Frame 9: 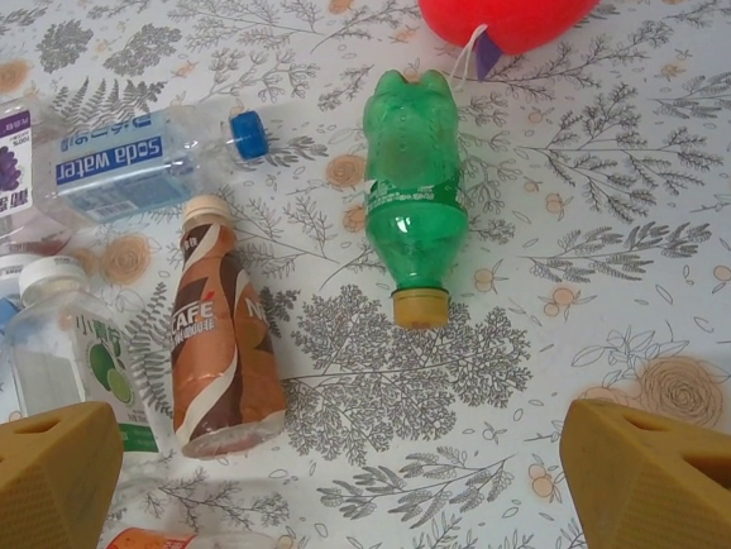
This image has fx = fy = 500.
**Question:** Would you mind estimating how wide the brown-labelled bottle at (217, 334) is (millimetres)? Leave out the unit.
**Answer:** 54

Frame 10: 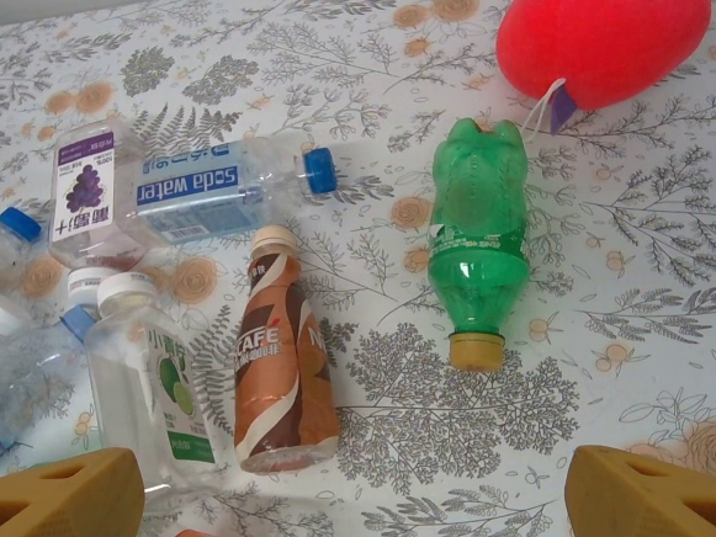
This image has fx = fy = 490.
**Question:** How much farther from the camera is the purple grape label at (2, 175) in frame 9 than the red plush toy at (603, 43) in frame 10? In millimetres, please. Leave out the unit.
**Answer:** 81

